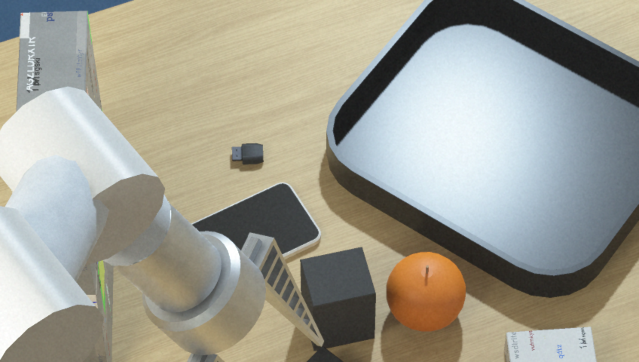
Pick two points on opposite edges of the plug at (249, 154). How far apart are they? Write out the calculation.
Physical span ≈ 2.8 cm
Opposite edges: (232, 154), (262, 154)
Apparent span = 262 - 232 = 30 px
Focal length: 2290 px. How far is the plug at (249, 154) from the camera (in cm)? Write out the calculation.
Depth = focal length × physical span / apparent span = 2290 × 2.8 / 30 = 213.7 cm
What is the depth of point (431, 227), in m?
2.015
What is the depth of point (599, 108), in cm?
210.7
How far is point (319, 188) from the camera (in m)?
2.064
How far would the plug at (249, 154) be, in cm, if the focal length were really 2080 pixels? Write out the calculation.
Depth = focal length × physical span / apparent span = 2080 × 2.8 / 30 = 194.1 cm
